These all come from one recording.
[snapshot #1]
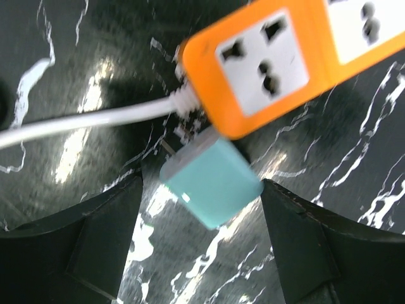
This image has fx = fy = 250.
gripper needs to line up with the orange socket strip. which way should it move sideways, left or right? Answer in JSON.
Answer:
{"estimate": "right"}
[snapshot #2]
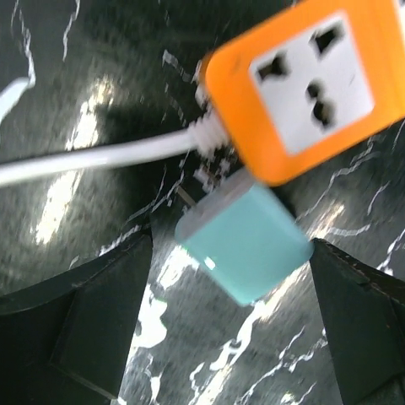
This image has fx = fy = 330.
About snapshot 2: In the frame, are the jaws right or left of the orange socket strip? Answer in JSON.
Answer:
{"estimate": "left"}
